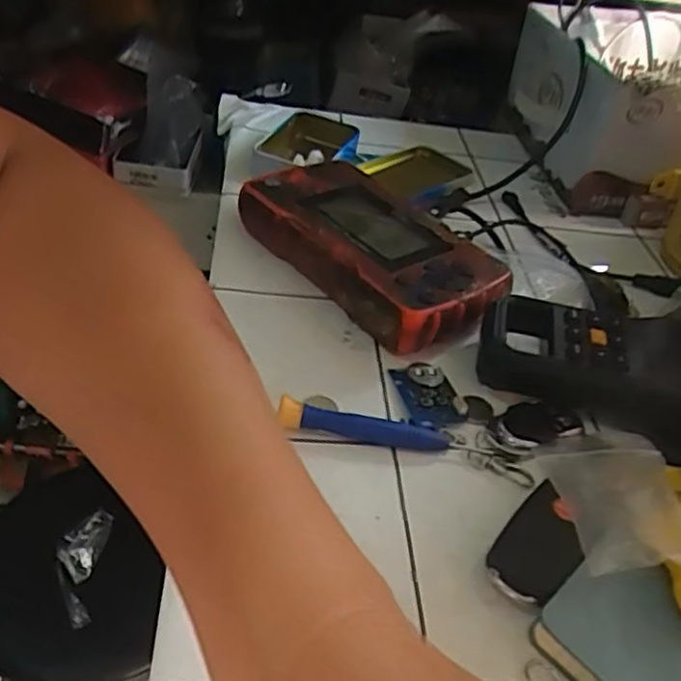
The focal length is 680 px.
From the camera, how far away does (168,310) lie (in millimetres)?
192

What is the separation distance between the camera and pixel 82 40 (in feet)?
2.811

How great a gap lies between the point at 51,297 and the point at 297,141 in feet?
1.400

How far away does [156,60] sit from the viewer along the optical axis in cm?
74.7

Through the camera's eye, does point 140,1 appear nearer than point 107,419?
No

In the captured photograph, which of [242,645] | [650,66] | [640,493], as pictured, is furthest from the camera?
[650,66]

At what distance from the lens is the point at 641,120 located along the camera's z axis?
20.55 inches

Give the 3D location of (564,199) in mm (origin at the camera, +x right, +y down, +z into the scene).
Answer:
(190, -120, 576)

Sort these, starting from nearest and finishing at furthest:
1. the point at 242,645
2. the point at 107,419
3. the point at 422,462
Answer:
the point at 242,645 < the point at 107,419 < the point at 422,462

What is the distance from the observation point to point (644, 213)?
556mm

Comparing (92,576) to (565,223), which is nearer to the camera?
(565,223)

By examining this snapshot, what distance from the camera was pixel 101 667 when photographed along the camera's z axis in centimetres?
71.1

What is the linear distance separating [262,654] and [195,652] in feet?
0.437

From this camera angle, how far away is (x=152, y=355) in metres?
0.184

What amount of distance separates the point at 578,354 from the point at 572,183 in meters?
0.281

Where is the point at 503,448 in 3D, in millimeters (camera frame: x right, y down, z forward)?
(83, 55, 347)

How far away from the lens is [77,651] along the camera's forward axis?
2.367ft

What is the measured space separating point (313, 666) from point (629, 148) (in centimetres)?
53.9

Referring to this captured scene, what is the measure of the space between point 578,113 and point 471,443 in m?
0.323

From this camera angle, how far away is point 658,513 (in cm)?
28.5

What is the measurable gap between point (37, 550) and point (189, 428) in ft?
2.439

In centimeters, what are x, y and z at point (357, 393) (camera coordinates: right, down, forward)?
(0.9, 2.8, 36.3)

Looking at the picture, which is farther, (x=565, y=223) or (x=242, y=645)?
(x=565, y=223)
